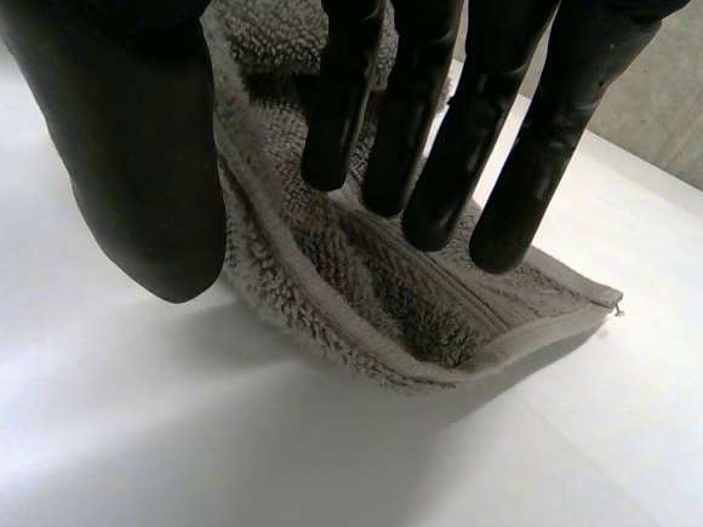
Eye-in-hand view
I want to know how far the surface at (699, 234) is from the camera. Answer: 0.440 m
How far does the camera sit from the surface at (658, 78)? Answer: 0.559 m
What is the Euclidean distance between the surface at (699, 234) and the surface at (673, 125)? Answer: 0.189 m
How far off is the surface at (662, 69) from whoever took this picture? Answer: 0.554 m
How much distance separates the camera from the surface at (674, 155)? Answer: 0.563 m
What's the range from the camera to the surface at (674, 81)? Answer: 0.549 m
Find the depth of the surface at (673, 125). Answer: 0.558 m
